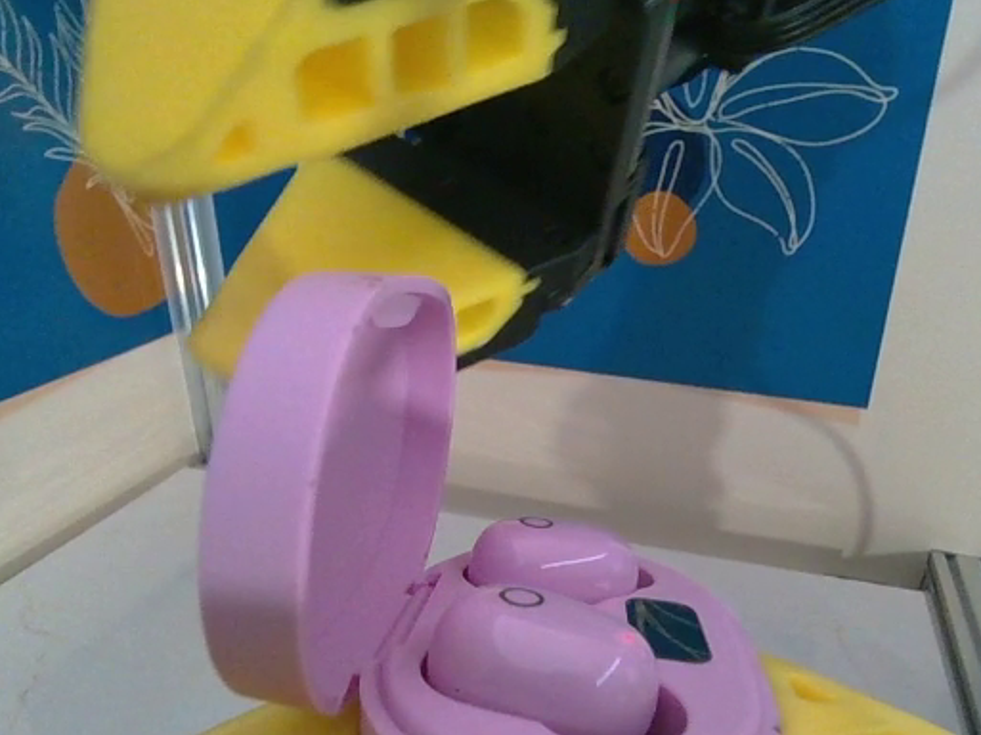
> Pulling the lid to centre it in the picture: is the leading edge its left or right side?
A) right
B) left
A)
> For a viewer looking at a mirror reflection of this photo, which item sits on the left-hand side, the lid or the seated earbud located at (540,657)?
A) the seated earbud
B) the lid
A)
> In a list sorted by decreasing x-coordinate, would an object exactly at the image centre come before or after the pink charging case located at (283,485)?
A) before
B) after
A)
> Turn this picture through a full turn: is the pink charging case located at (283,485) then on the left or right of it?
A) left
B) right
A)
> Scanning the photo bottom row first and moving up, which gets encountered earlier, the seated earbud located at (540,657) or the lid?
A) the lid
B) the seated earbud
B)
